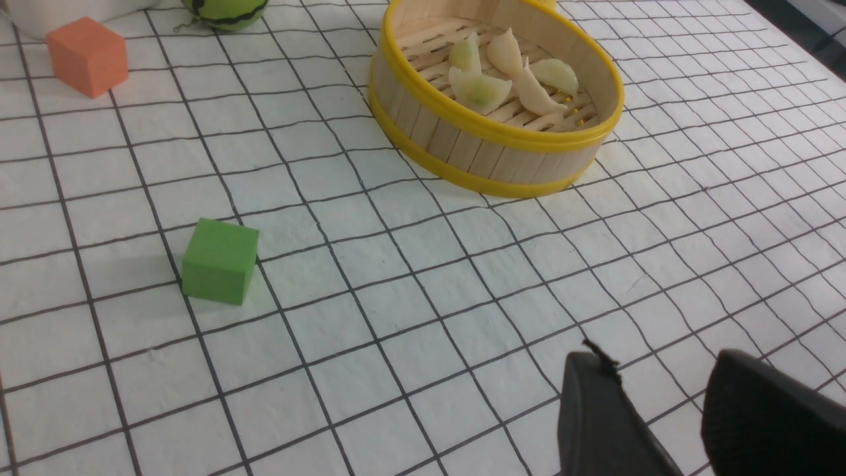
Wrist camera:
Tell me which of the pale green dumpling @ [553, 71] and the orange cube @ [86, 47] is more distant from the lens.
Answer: pale green dumpling
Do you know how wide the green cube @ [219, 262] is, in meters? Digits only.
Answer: 0.038
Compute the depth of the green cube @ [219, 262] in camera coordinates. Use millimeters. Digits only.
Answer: 341
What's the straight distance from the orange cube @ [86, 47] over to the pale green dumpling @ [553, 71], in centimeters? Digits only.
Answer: 38.0
